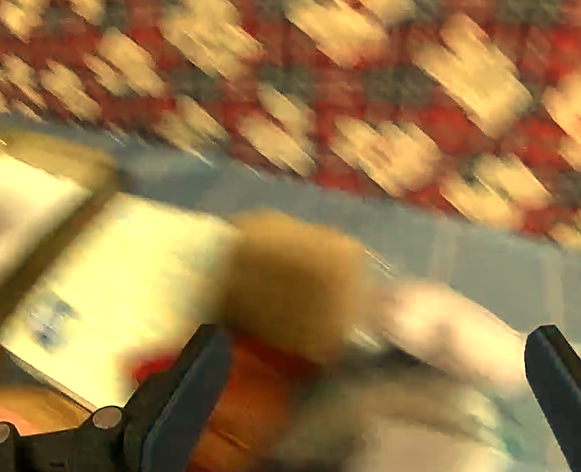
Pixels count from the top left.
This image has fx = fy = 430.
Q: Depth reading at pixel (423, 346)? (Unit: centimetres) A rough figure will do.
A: As far as I can tell, pixel (423, 346) is 18 centimetres from the camera.
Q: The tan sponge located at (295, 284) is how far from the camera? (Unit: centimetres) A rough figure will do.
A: The estimated depth of the tan sponge located at (295, 284) from the camera is 19 centimetres.
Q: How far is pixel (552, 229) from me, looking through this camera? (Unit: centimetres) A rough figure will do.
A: From where the picture was taken, pixel (552, 229) is about 31 centimetres away.
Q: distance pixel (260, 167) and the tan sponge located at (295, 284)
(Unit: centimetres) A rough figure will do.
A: In the real scene, pixel (260, 167) and the tan sponge located at (295, 284) are separated by 21 centimetres, point to point.
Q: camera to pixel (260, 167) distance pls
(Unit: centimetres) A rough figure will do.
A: Along the camera's viewing axis, pixel (260, 167) is 39 centimetres out.
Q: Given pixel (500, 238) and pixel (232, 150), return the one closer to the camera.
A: In this photo, of pixel (500, 238) and pixel (232, 150), the one closer to the camera is pixel (500, 238).
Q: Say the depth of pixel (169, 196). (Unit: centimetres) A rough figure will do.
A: In camera coordinates, pixel (169, 196) has a depth of 35 centimetres.
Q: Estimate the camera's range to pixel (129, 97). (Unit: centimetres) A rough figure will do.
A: Relative to the camera, pixel (129, 97) sits at a depth of 37 centimetres.
